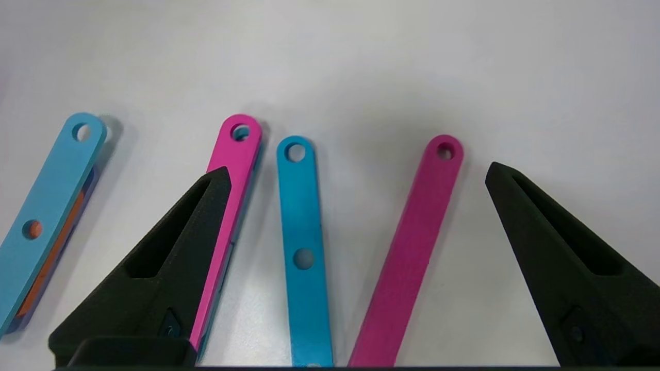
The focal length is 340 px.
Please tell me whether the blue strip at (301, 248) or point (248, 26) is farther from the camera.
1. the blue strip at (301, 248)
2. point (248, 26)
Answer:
2. point (248, 26)
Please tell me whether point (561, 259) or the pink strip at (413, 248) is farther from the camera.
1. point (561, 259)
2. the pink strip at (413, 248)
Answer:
2. the pink strip at (413, 248)
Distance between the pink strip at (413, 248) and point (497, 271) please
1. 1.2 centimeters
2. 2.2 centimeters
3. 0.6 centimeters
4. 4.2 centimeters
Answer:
4. 4.2 centimeters
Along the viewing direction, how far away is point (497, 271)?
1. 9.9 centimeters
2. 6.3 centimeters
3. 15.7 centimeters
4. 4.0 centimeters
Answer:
3. 15.7 centimeters
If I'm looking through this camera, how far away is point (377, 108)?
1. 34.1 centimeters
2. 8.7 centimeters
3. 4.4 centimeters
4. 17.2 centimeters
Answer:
4. 17.2 centimeters
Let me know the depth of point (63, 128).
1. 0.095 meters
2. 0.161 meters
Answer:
2. 0.161 meters
